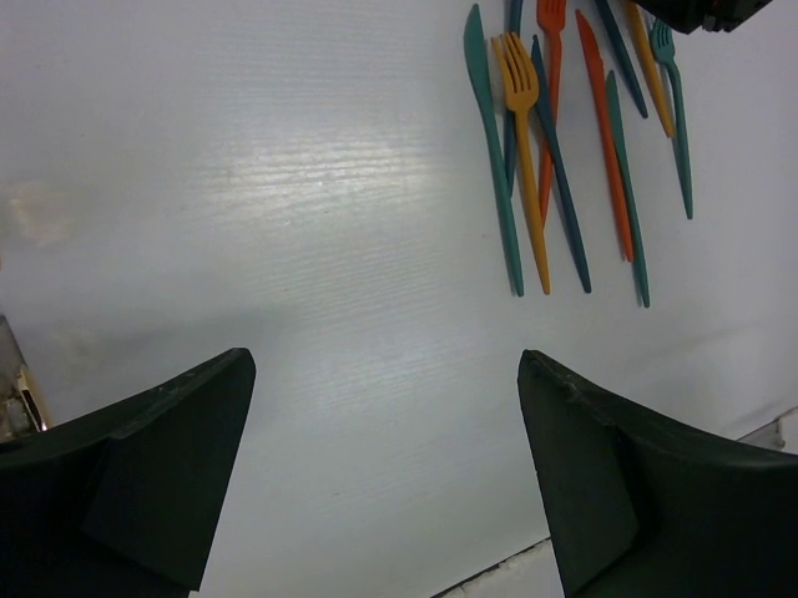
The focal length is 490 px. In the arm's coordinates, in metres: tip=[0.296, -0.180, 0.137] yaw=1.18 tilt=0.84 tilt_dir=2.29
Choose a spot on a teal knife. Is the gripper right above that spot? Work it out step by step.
Teal knife: pixel (475, 36)
Going straight down, the gripper lands at: (281, 300)
Offset right in the image: about 0.123 m
Offset up in the image: about 0.157 m
Image right, in the arm's axes = (cos(yaw), sin(yaw)) = (cos(1.18), sin(1.18)) = (0.381, 0.925)
Image up, in the arm's axes = (-sin(yaw), cos(yaw)) = (-0.925, 0.381)
Move = offset right * image right + offset up * image up = 0.123 * (0.381, 0.925) + 0.157 * (-0.925, 0.381) = (-0.098, 0.174) m
New position = tip + move = (0.296, -0.180) + (-0.098, 0.174) = (0.198, -0.006) m
Length of the move = sqrt((-0.098)^2 + 0.174^2) = 0.200 m
Lined up (within 0.02 m)? 0.200 >= 0.02, so no
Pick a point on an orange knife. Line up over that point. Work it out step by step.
Orange knife: pixel (594, 61)
Going straight down, the gripper lands at: (281, 300)
Offset right in the image: about 0.223 m
Offset up in the image: about 0.156 m
Image right, in the arm's axes = (cos(yaw), sin(yaw)) = (cos(1.18), sin(1.18)) = (0.381, 0.925)
Image up, in the arm's axes = (-sin(yaw), cos(yaw)) = (-0.925, 0.381)
Move = offset right * image right + offset up * image up = 0.223 * (0.381, 0.925) + 0.156 * (-0.925, 0.381) = (-0.059, 0.266) m
New position = tip + move = (0.296, -0.180) + (-0.059, 0.266) = (0.237, 0.086) m
Length of the move = sqrt((-0.059)^2 + 0.266^2) = 0.272 m
Lined up before the move (within 0.02 m)? 0.272 >= 0.02, so no
